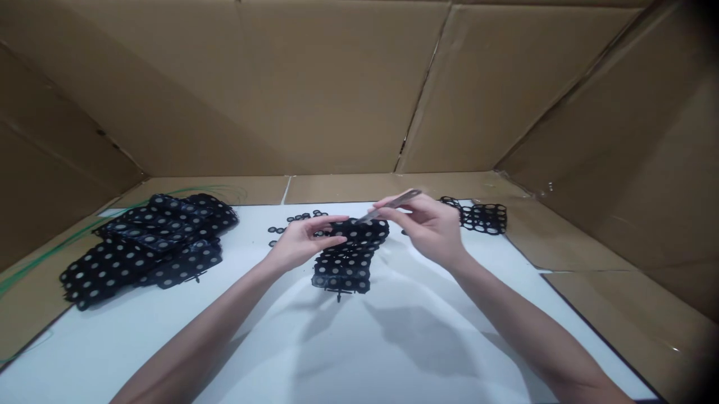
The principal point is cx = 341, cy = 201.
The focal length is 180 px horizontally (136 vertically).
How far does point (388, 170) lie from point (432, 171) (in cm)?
15.0

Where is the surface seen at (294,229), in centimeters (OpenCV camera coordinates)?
(-6.0, 4.8, 22.8)

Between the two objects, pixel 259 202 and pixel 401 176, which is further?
pixel 401 176

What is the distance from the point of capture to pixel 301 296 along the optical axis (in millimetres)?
287

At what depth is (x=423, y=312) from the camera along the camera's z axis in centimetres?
26.7

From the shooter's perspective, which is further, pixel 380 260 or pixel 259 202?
pixel 259 202

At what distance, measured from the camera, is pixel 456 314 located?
0.26m

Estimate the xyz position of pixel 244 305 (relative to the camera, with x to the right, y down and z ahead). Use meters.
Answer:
(-0.108, 0.155, 0.199)

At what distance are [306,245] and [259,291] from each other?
8.6 cm

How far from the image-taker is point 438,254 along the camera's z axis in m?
0.17

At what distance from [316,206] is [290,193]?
0.10 meters

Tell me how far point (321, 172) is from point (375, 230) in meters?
0.38

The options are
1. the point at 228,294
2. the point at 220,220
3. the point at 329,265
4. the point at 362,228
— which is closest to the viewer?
the point at 228,294

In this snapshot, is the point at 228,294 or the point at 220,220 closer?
the point at 228,294

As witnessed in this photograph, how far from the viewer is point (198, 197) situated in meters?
0.39

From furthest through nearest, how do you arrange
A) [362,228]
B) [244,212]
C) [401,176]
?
1. [401,176]
2. [244,212]
3. [362,228]

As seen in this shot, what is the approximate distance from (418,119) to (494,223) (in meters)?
0.39

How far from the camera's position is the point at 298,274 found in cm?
31.7

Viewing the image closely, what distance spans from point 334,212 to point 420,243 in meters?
0.29

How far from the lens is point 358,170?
590 millimetres

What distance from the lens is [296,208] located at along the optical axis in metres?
0.46

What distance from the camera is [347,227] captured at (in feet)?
0.85

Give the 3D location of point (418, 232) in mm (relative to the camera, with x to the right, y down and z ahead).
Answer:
(75, 40, 171)
